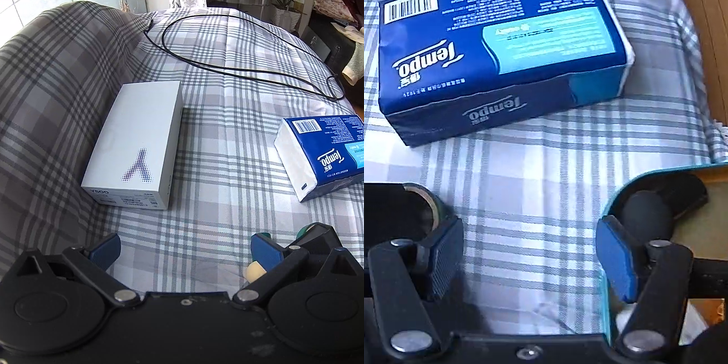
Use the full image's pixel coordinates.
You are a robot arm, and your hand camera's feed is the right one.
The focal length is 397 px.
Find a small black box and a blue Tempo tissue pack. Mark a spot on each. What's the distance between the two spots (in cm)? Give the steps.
Small black box: pixel (367, 222), depth ≈ 19.2 cm
Blue Tempo tissue pack: pixel (500, 47), depth ≈ 23.6 cm
Gap across the image ≈ 11.9 cm
Depth gap = 23.6 - 19.2 = 4.4 cm
Distance = sqrt(gap across the image^2 + depth gap^2) = sqrt(11.9^2 + 4.4^2) = 12.7 cm
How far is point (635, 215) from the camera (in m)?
0.218
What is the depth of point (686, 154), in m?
0.272
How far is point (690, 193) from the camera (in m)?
0.224
